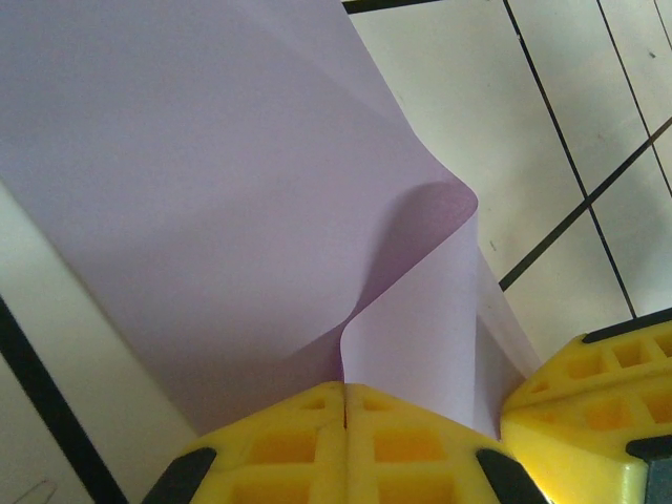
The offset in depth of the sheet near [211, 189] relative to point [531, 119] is -7.9 cm.
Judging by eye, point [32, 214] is 7.2 cm from the camera.
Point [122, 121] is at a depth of 8.3 cm.
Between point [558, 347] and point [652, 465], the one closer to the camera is point [652, 465].
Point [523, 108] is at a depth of 16.8 cm.
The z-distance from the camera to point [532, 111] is 17.1 cm.
